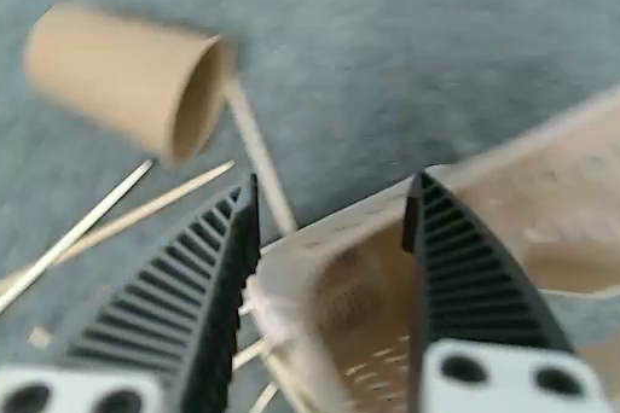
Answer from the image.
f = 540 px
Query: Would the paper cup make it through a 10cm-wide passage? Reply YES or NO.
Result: YES
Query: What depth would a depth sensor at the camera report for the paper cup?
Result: Approximately 26.8cm
